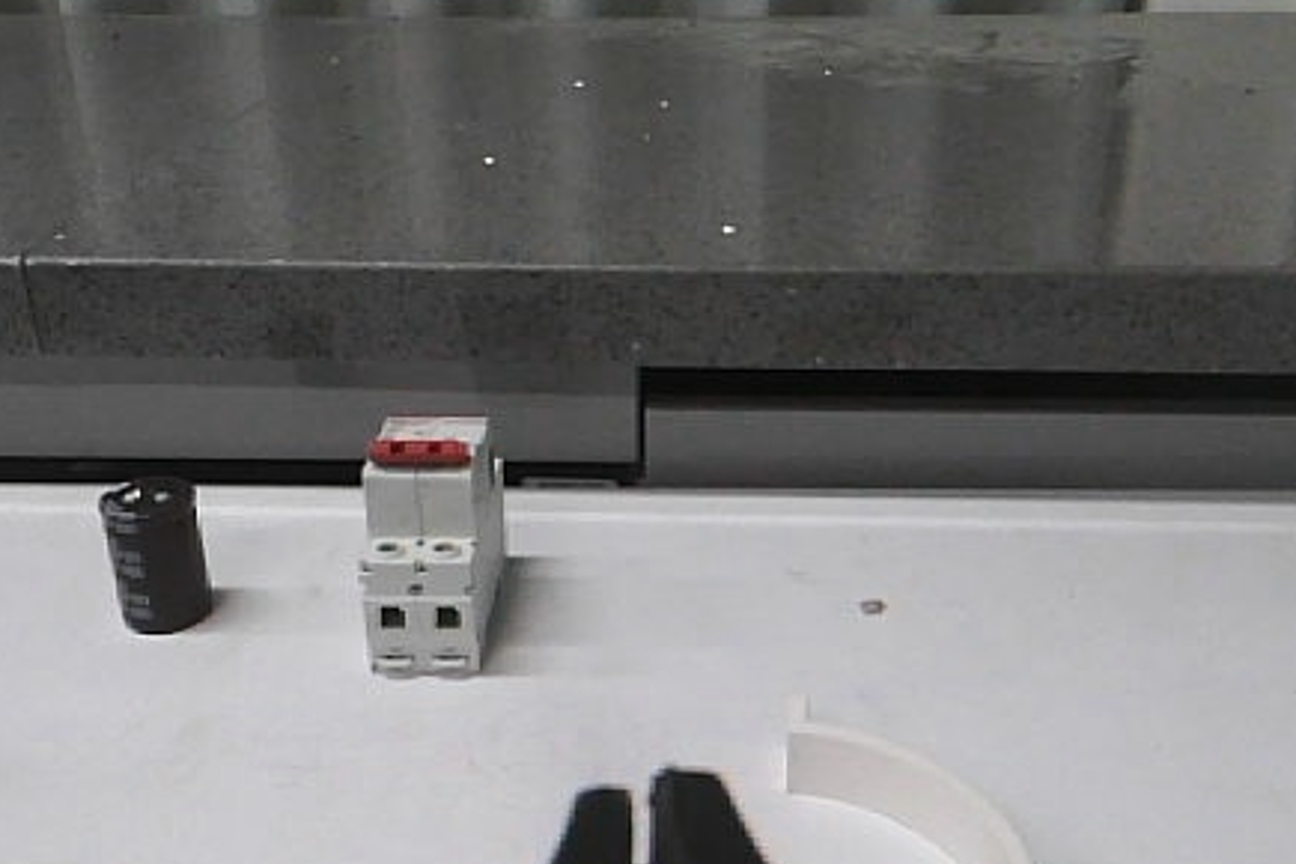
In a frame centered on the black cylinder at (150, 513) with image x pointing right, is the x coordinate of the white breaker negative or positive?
positive
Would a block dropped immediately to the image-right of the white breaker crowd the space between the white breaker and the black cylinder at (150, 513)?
no
